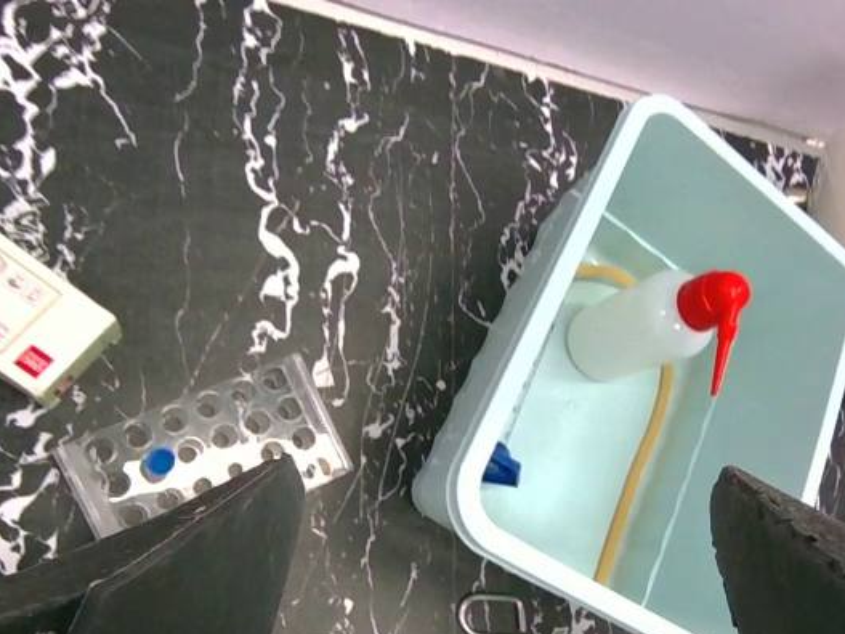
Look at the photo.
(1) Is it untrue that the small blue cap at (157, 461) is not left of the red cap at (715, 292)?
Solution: yes
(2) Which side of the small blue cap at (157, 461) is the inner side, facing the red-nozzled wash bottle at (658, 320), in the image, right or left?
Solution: right
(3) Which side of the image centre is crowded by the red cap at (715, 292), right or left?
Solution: right
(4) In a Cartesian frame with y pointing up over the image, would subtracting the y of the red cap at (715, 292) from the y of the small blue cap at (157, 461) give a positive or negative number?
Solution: negative
